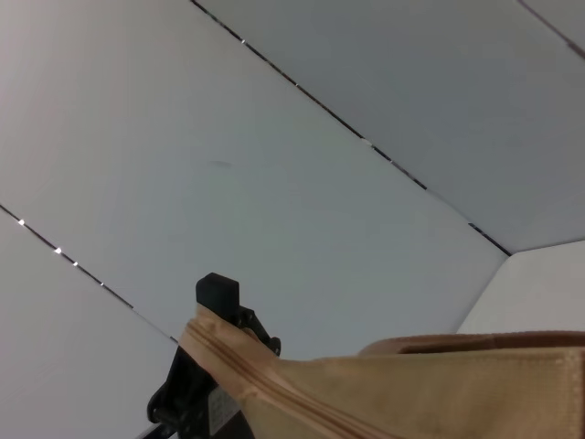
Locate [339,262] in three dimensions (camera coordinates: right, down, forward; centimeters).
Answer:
(5.9, 6.0, 79.7)

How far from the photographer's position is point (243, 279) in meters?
0.771

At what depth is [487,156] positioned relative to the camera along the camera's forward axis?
0.659 m

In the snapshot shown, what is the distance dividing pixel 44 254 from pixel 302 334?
35.9 cm

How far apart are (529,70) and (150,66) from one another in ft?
1.648

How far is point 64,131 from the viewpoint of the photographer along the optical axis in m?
0.750

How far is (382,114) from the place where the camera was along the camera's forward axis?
2.397 ft

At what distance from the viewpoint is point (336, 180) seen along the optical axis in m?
0.807

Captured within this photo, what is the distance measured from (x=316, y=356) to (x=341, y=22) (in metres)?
0.441

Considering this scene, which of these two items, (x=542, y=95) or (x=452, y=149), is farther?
(x=452, y=149)

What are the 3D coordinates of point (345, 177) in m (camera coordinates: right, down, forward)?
(0.069, -0.063, 0.810)

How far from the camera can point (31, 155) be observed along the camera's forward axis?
740mm

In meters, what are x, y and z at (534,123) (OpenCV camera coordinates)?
(0.237, -0.098, 0.562)

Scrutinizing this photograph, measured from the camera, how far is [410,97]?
2.170 feet

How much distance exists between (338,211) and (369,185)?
0.203 ft

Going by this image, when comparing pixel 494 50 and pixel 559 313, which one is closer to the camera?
pixel 494 50

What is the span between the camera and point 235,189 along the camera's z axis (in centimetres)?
78.1

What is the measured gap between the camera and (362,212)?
0.809m

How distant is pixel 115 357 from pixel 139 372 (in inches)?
1.46

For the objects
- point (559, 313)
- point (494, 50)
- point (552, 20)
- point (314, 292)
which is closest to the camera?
point (552, 20)

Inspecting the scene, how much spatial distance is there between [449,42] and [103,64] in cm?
47.2

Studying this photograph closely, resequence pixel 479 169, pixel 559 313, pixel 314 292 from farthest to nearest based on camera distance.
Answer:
pixel 314 292 > pixel 479 169 > pixel 559 313
